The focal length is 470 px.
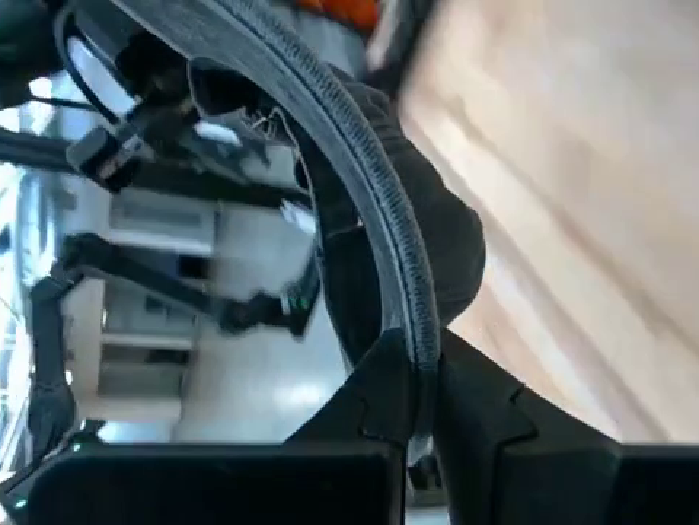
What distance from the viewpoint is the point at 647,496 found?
0.034 m

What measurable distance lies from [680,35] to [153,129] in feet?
1.158

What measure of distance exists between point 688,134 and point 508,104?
183 millimetres

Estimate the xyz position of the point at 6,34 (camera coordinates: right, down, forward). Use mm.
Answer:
(-228, -151, 317)

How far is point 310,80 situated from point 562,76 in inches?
13.68

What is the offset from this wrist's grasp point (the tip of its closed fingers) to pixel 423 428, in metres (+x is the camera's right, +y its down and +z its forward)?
(-0.001, 0.012, -0.020)

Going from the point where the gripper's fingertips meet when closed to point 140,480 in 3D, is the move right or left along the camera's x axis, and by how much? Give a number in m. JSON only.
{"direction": "left", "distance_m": 0.030}

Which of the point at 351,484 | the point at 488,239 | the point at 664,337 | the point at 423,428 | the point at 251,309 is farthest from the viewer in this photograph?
the point at 251,309

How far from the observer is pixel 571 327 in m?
0.319

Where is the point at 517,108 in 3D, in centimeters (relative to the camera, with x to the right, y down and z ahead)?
(14.9, -13.6, 40.9)

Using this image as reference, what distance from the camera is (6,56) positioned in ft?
1.049

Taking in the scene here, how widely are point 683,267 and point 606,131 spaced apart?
0.112 m

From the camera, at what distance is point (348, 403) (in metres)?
0.067

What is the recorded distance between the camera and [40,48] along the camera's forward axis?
329 millimetres

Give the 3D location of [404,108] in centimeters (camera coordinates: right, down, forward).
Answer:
(7.4, -20.7, 62.9)

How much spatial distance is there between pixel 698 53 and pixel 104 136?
15.03 inches

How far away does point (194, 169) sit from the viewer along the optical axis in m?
0.646

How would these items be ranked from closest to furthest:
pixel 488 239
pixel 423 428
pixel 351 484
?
pixel 351 484 < pixel 423 428 < pixel 488 239

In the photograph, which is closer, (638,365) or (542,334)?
(638,365)

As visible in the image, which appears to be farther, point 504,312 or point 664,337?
point 504,312

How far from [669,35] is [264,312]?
2.291 ft

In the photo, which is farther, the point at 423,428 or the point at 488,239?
the point at 488,239

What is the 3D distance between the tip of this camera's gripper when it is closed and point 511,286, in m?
0.299

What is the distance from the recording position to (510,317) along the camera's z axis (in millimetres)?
379

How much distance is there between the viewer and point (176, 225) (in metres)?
5.411

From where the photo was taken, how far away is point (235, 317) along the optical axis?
809 millimetres

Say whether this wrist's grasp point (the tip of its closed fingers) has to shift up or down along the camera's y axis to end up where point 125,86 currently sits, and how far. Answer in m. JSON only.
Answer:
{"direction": "up", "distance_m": 0.143}
